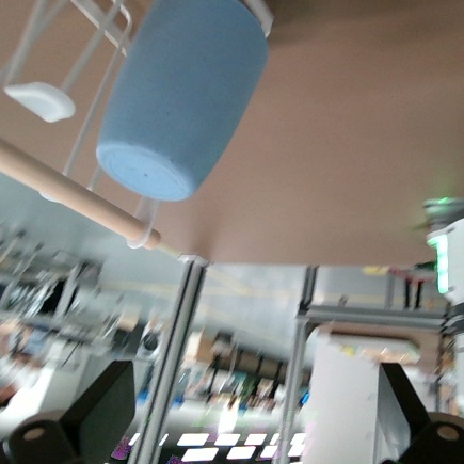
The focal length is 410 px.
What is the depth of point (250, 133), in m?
0.439
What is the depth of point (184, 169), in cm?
20.0
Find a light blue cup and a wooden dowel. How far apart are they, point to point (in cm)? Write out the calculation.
Light blue cup: at (184, 91), depth ≈ 19.9 cm
Wooden dowel: at (36, 170), depth ≈ 20.5 cm
Difference across the image ≈ 8.4 cm
Depth difference = 20.5 - 19.9 = 0.6 cm
Total distance = sqrt(difference across the image^2 + depth difference^2) = sqrt(8.4^2 + 0.6^2) = 8.4 cm
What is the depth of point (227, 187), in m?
0.569
